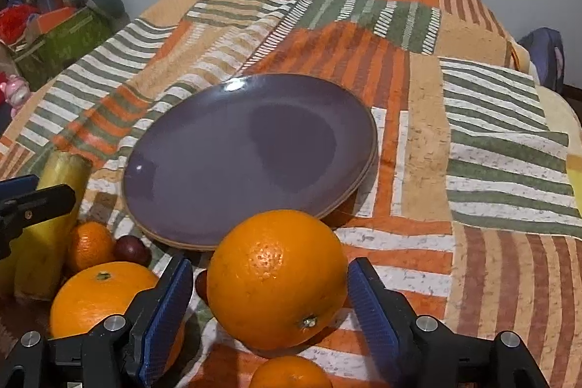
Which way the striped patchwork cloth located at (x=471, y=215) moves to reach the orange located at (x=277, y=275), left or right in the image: left.
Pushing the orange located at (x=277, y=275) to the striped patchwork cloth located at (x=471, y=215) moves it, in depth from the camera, farther
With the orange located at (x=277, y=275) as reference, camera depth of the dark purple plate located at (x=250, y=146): farther.
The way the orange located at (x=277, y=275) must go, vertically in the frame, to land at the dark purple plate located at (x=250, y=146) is up.
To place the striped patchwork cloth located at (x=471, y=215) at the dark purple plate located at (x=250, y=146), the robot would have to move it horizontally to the left in the image.
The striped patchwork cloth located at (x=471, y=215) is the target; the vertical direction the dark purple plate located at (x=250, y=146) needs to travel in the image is down.
